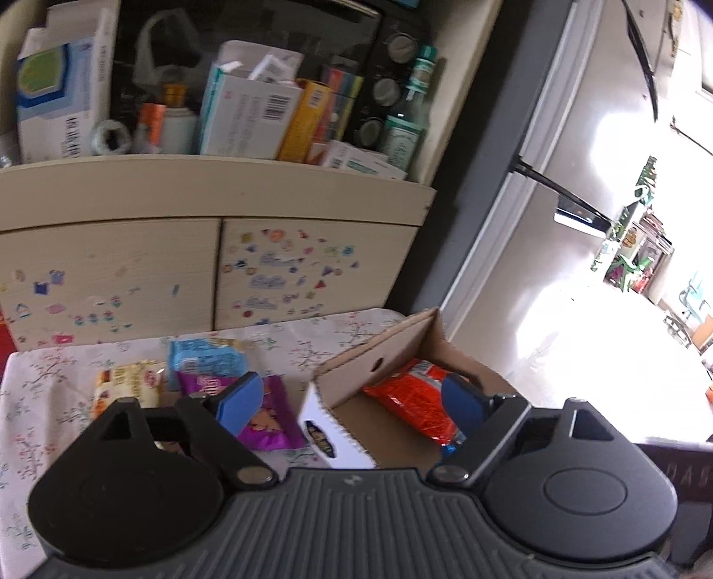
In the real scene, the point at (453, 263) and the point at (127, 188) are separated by 0.462 meters, point to point.
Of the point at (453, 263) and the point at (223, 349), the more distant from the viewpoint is the point at (453, 263).
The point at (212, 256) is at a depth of 0.324 meters.
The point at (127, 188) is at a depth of 0.231 meters.
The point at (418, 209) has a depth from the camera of 0.434 meters.
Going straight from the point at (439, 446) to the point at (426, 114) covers 0.415 meters.
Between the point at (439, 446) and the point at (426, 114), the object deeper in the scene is the point at (426, 114).
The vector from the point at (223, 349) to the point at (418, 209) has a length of 0.307 meters.
